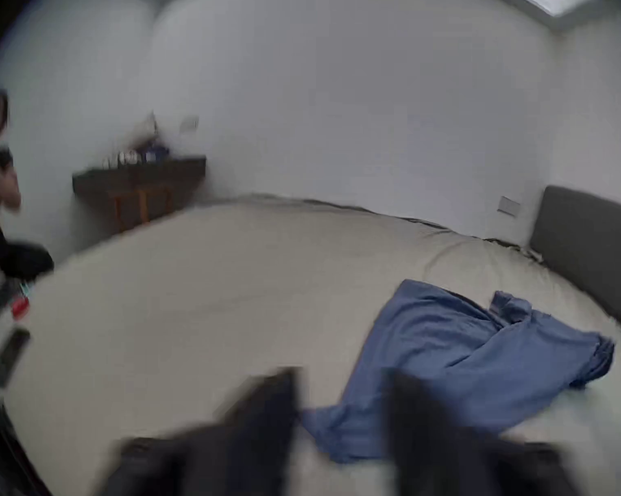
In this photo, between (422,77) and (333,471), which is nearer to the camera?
(333,471)

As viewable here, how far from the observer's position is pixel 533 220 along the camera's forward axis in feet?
3.404

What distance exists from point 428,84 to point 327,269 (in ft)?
4.107

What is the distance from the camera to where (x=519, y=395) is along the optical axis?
188 millimetres

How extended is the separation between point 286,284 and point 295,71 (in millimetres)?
1322

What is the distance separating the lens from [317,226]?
932 mm

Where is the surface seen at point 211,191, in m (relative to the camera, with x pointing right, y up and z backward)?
(-0.698, 0.402, -1.519)

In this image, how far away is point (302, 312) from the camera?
0.395 m

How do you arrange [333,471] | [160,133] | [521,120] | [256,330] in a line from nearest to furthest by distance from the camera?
[333,471], [256,330], [521,120], [160,133]

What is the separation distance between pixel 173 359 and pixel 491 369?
476 mm

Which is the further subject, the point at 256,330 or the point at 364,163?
the point at 364,163

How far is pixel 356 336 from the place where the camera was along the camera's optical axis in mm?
340

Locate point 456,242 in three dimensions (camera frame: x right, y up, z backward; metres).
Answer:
(0.705, 0.042, -0.975)

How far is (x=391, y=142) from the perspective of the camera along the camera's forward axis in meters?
1.177

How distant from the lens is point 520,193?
103.9 centimetres

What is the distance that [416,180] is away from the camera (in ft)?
3.978

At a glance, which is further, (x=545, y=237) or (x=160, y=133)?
(x=160, y=133)

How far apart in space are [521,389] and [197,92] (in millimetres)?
2046

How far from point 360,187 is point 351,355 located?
3.762 feet

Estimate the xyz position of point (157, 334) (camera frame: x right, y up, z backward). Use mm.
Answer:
(-253, -130, -308)

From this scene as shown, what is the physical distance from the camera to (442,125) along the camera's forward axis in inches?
41.96

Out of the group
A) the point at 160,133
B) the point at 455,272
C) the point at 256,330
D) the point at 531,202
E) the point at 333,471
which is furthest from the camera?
the point at 160,133

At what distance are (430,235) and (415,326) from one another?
0.787 metres
